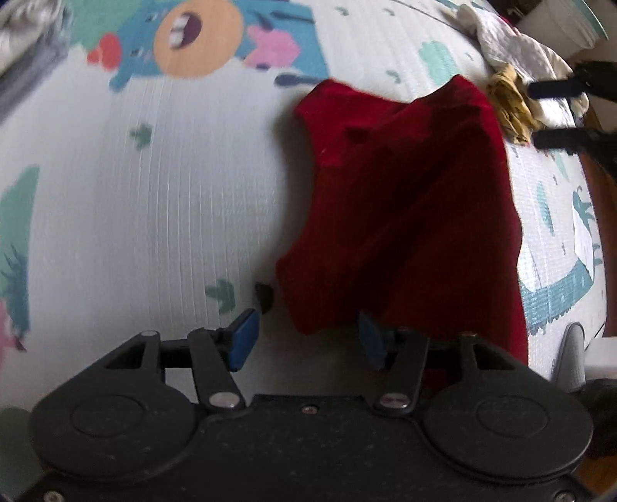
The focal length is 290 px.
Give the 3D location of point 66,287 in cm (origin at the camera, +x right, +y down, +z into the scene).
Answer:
(-18.6, 2.8, 16.2)

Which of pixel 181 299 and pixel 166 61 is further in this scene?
pixel 166 61

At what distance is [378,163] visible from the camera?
0.22m

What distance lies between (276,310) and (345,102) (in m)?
0.19

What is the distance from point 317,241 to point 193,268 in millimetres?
92

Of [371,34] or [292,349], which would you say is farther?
[371,34]

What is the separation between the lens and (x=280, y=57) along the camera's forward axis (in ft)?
0.85

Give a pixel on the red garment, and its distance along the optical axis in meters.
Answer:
(405,201), 0.215 meters

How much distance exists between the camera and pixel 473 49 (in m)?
0.42

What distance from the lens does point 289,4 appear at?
0.29 meters

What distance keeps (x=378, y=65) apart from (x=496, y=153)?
212 mm

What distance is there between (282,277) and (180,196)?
0.328 ft

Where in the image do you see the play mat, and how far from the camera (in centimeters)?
(154, 201), 19.7 centimeters

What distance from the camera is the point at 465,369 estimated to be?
68 millimetres

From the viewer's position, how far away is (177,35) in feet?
0.75

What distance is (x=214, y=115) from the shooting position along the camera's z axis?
0.23 metres

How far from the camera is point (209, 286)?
19.8cm

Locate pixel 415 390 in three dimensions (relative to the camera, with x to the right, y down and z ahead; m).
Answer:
(0.026, 0.034, 0.062)
